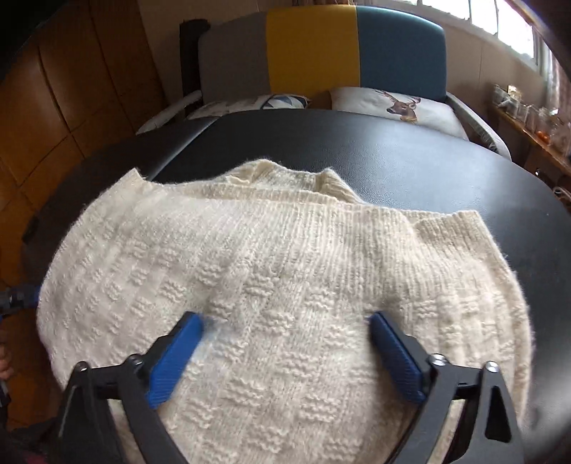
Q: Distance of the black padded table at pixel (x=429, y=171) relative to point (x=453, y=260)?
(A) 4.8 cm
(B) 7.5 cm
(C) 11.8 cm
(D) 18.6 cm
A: (D) 18.6 cm
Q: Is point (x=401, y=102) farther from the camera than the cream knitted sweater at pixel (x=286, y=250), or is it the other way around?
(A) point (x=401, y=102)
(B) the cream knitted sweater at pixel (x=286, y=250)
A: (A) point (x=401, y=102)
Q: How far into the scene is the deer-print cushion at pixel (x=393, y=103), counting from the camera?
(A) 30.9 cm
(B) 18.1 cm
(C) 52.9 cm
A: (C) 52.9 cm
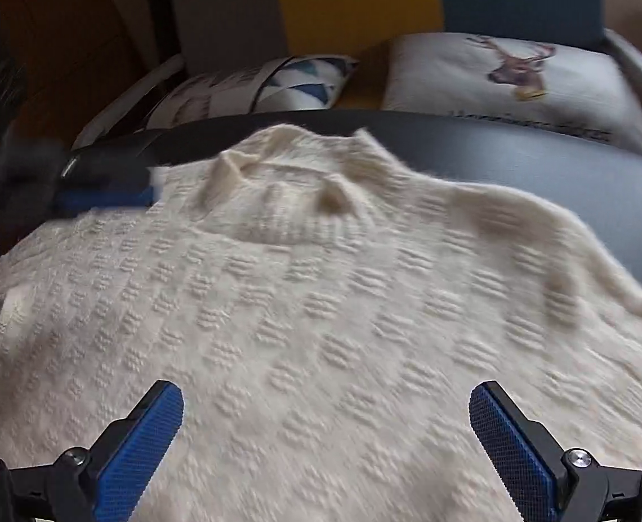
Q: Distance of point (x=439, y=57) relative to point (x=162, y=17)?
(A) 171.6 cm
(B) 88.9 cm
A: (B) 88.9 cm
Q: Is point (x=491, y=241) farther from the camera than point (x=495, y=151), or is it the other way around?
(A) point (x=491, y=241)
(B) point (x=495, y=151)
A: (B) point (x=495, y=151)
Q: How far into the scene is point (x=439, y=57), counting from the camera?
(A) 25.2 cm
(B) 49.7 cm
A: (B) 49.7 cm
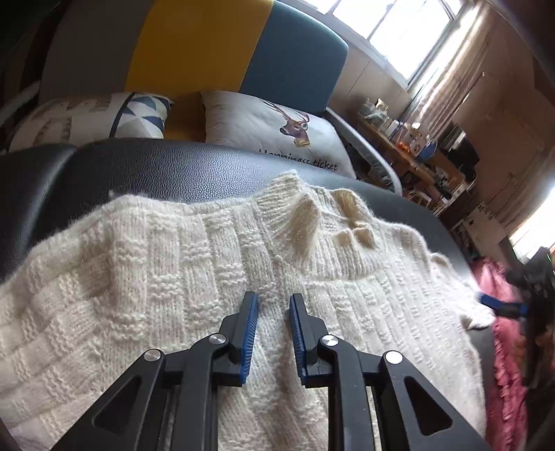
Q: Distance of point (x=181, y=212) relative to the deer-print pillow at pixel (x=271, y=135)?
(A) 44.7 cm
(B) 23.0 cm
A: (A) 44.7 cm
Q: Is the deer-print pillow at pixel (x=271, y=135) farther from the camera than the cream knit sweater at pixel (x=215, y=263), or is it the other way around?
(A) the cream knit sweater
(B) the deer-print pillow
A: (B) the deer-print pillow
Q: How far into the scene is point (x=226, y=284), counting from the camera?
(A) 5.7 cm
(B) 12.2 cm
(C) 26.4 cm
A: (B) 12.2 cm
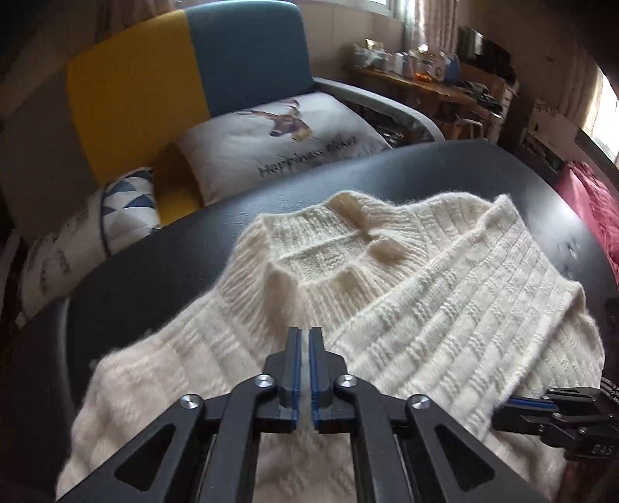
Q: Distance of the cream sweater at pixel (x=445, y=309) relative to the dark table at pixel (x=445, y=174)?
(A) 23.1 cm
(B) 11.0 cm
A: (A) 23.1 cm
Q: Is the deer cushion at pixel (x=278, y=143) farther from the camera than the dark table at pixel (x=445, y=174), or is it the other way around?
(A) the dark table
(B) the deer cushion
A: (B) the deer cushion
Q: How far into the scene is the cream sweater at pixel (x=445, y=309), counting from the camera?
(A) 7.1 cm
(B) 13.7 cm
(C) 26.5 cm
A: (B) 13.7 cm
